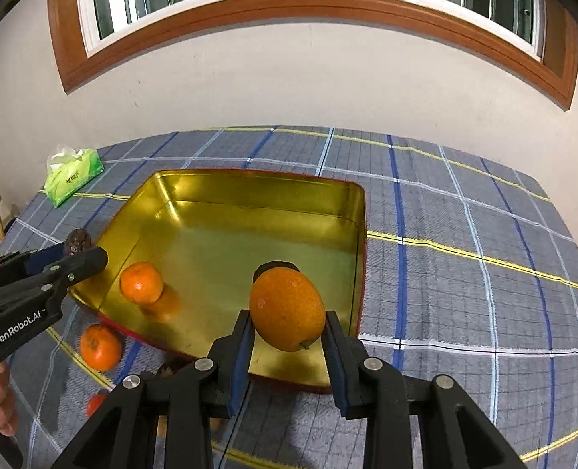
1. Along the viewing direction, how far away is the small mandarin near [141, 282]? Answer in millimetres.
175
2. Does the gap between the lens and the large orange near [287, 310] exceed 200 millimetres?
no
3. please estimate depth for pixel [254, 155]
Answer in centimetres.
35.8
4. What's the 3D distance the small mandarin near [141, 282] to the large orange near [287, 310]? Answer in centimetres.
14.3
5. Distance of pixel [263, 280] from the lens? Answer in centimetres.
11.0
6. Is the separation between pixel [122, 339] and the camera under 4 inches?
no
